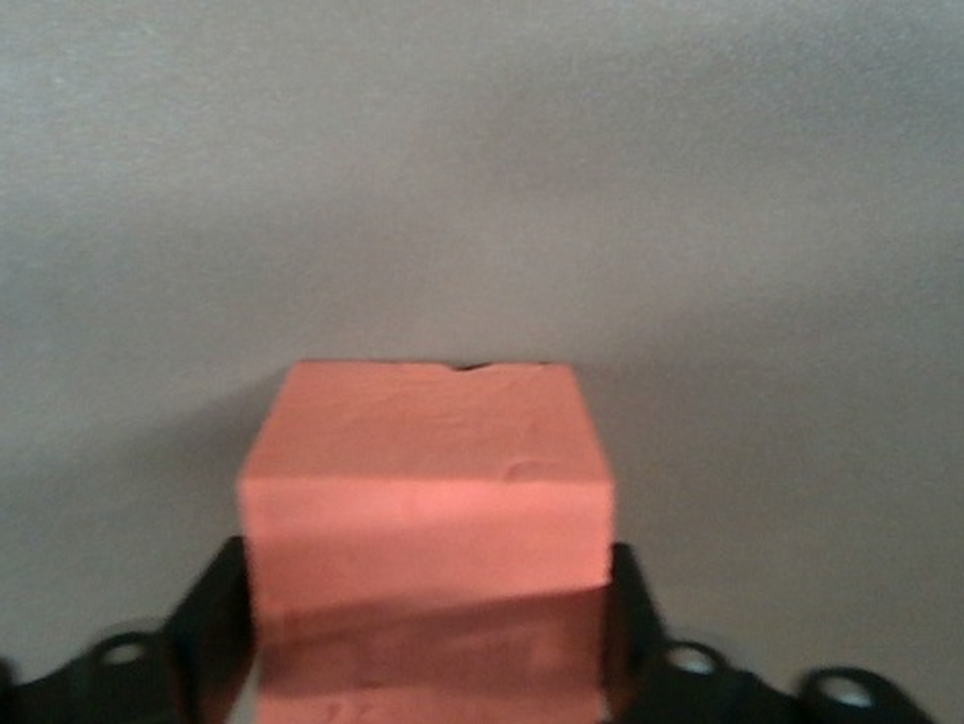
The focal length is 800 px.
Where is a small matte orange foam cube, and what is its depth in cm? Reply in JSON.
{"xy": [428, 502], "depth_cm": 12.6}
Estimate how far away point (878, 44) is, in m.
0.164
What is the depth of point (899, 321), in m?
0.180
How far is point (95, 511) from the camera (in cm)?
18.6
